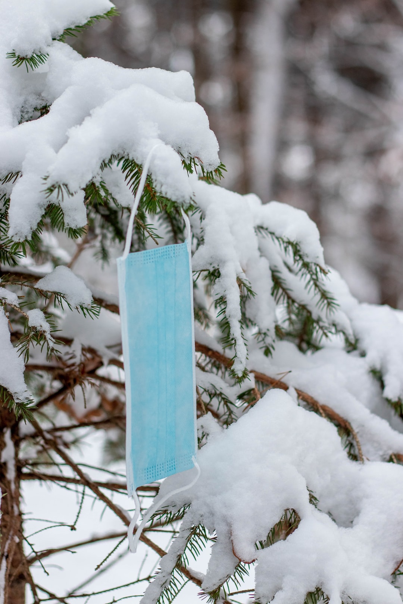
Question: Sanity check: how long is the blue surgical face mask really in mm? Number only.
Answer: 294

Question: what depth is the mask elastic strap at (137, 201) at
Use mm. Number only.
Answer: 449

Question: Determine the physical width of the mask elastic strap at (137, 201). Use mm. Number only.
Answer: 3

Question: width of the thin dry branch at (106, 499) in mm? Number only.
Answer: 5

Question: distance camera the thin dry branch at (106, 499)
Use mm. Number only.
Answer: 571

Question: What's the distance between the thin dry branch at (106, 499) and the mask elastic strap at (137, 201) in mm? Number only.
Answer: 274

